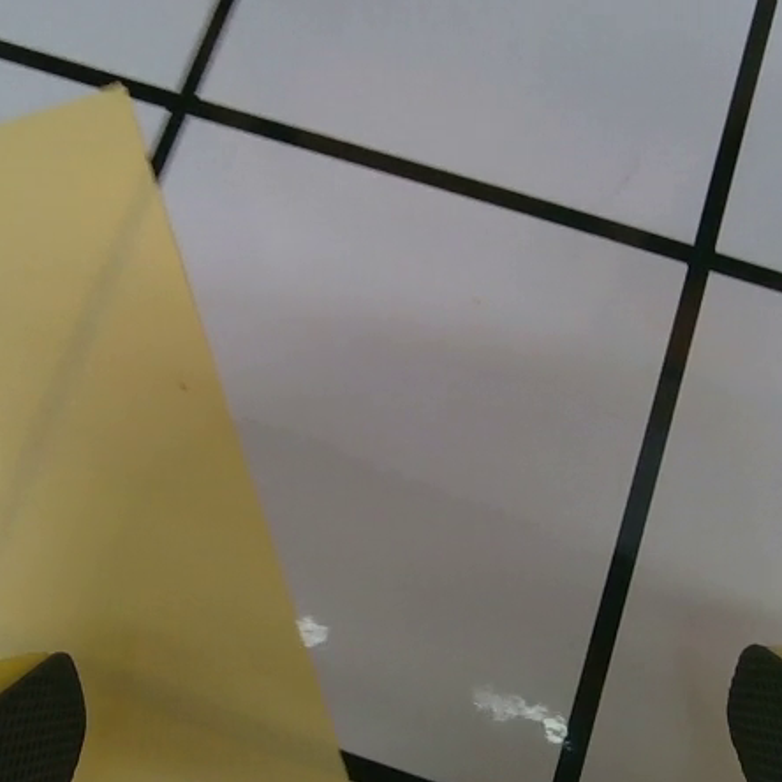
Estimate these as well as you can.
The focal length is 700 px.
Vertical direction from the gripper axis to the thin yellow paper sheet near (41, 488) in wrist view	up
the thin yellow paper sheet forward separation from fingertips along the gripper's pointing direction (centimeters)	3.1
the thin yellow paper sheet lateral offset from the jaws (centimeters)	6.1 to the left
